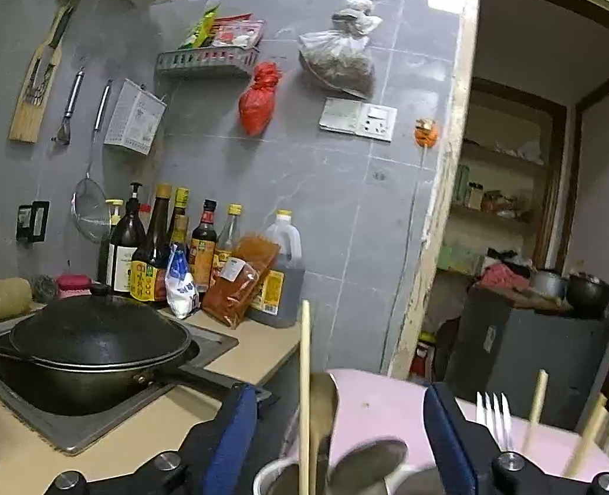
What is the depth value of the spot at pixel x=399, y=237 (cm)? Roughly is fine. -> 80 cm
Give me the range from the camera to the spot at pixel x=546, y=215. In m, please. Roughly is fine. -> 1.74 m
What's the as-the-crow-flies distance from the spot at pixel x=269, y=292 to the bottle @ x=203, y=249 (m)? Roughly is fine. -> 0.20 m
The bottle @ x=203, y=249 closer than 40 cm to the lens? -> no
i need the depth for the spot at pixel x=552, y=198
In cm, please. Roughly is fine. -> 172 cm
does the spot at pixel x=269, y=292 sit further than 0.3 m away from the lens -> yes
